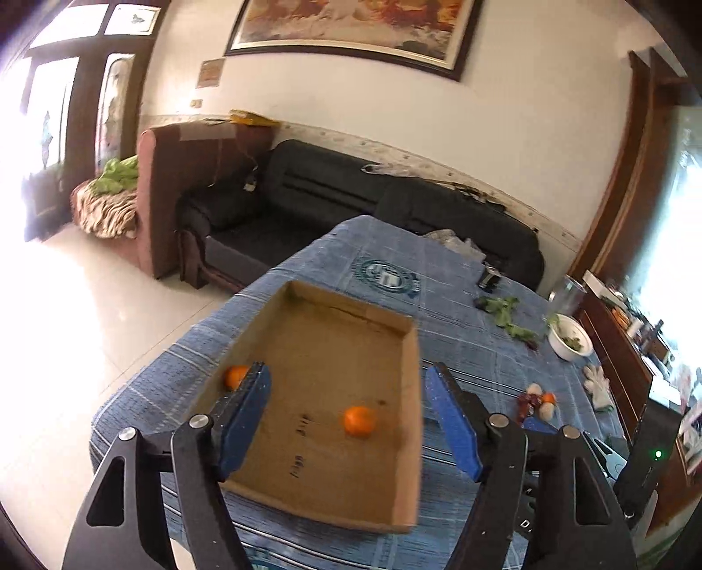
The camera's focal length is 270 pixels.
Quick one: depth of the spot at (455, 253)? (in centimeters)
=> 82 cm
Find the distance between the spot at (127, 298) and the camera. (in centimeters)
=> 117 cm
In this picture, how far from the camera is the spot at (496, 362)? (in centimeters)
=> 43 cm
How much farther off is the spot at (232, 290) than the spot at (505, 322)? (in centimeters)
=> 77 cm
